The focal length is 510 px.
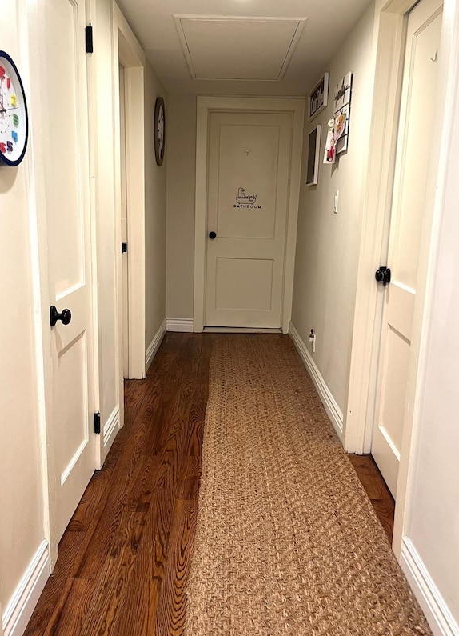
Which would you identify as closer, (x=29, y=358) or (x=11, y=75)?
(x=11, y=75)

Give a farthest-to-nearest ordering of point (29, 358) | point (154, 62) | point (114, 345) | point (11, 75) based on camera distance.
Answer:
1. point (154, 62)
2. point (114, 345)
3. point (29, 358)
4. point (11, 75)

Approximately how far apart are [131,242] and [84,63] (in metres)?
1.50

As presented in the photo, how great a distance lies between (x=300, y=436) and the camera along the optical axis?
8.99ft

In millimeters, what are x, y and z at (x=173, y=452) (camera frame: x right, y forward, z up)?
(-283, 2538, -674)

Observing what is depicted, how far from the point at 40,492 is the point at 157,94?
315cm

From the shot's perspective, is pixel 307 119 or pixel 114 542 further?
pixel 307 119

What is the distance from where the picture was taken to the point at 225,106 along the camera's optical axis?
441 centimetres

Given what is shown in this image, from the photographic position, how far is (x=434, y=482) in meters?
1.51

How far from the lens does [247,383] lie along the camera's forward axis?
3.51 metres

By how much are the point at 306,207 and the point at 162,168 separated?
4.21 feet

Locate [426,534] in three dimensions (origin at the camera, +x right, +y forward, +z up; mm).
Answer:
(602, 1559, -662)

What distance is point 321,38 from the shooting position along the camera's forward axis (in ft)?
9.23

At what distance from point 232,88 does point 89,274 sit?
8.87 ft

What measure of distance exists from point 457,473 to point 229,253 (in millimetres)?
3697

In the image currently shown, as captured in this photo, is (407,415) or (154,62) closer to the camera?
(407,415)

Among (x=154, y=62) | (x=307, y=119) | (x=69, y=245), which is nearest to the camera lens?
(x=69, y=245)

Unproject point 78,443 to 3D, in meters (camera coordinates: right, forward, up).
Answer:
(-0.62, 2.07, -0.52)

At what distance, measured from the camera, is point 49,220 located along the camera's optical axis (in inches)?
62.8

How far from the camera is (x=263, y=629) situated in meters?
1.48

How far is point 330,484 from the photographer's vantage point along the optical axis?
2.28 metres

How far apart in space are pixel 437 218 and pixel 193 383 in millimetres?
2282

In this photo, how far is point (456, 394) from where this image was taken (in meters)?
1.38
